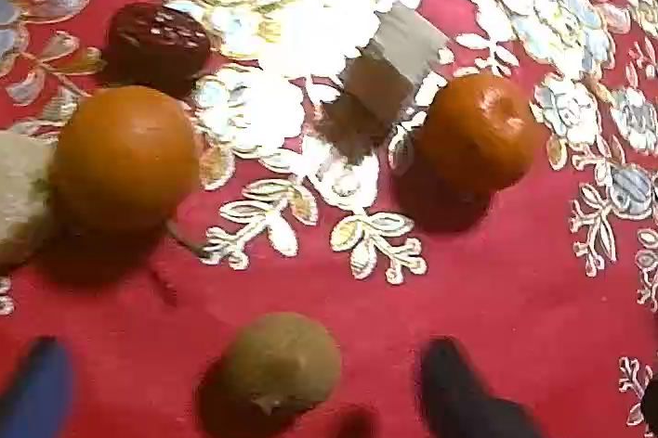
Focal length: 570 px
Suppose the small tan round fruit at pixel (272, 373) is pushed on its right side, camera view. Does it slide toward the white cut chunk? no
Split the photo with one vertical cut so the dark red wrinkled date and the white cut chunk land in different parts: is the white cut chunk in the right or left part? right
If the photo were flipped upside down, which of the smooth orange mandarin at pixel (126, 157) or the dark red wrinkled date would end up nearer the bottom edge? the dark red wrinkled date
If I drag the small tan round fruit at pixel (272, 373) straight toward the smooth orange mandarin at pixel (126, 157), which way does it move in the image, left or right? left
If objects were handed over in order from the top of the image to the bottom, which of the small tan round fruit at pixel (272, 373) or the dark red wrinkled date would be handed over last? the small tan round fruit
